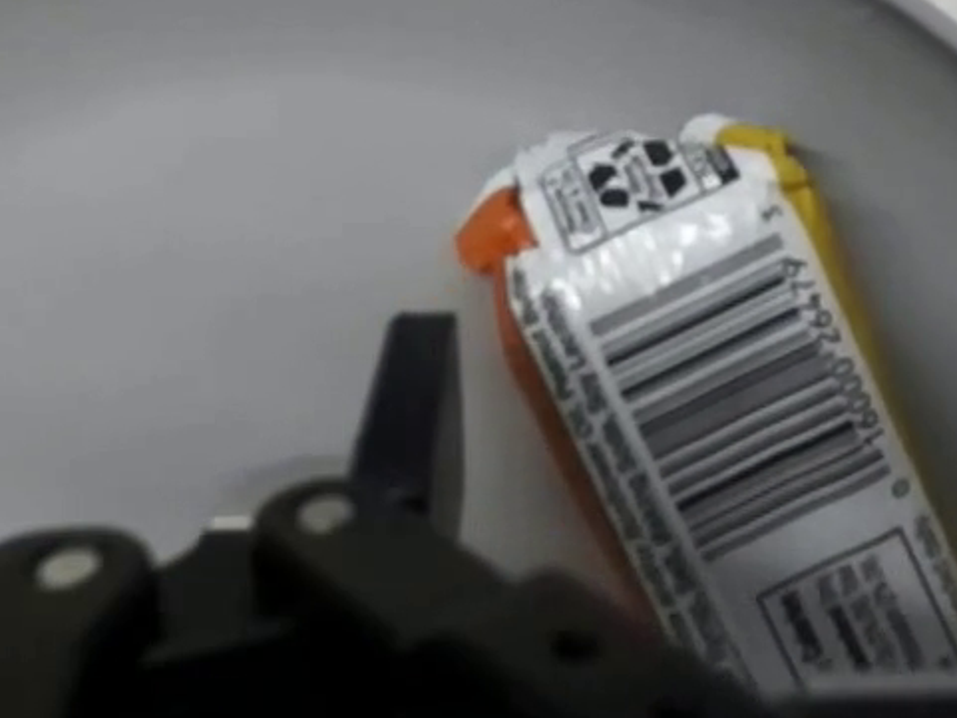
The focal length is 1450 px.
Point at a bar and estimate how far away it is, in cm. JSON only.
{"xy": [743, 394], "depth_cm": 17.0}
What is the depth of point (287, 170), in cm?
19.3
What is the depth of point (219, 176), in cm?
19.3
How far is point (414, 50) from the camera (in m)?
0.189
